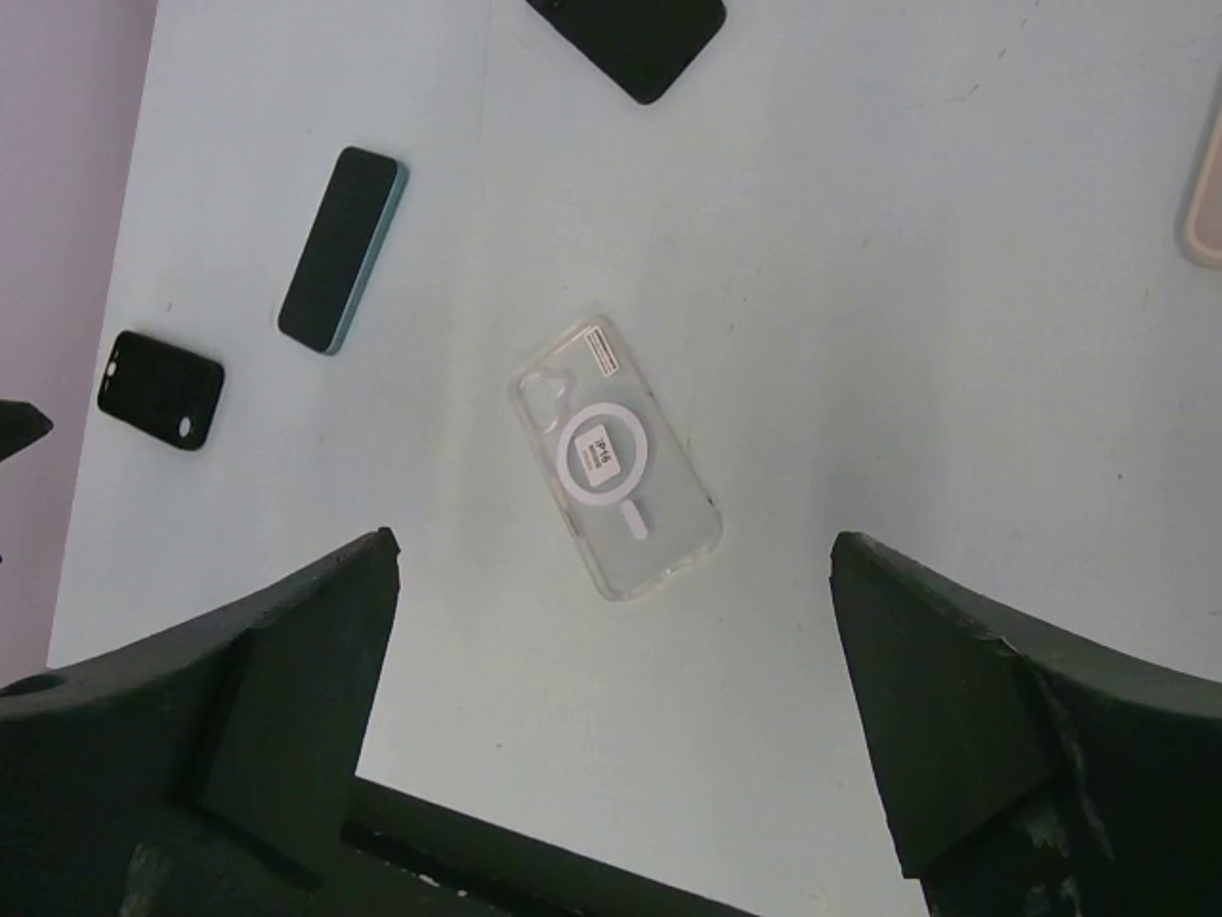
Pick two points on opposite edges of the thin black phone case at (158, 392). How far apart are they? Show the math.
True span ~ 7.5 cm
Endpoints: (144, 431), (176, 349)
Apparent span = sqrt((176 - 144)**2 + (431 - 349)**2) = 88 px
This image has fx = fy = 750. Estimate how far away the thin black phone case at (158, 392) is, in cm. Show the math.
Distance = focal length * true span / apparent span = 750 * 7.5 / 88 = 63.9 cm
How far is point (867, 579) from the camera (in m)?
0.13
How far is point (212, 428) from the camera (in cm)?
59.0
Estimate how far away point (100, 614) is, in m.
0.63
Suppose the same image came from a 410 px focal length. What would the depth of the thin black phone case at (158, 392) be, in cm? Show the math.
Distance = focal length * true span / apparent span = 410 * 7.5 / 88 = 34.9 cm
